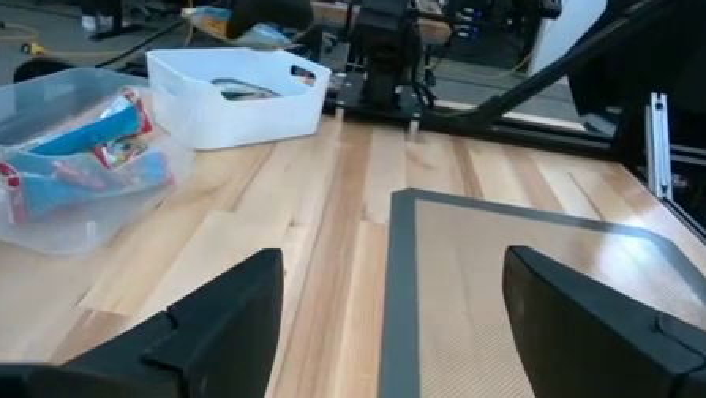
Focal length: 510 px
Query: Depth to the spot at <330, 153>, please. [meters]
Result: The spot at <330, 153> sits about 0.616 m away.
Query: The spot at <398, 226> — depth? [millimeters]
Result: Its depth is about 481 mm.
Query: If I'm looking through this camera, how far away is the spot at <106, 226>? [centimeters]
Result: It's 39.0 cm away.
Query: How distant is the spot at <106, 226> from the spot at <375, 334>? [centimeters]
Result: 21.9 cm or so.
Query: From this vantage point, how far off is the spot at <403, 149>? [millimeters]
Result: It's 663 mm away.
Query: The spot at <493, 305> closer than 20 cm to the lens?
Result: No.
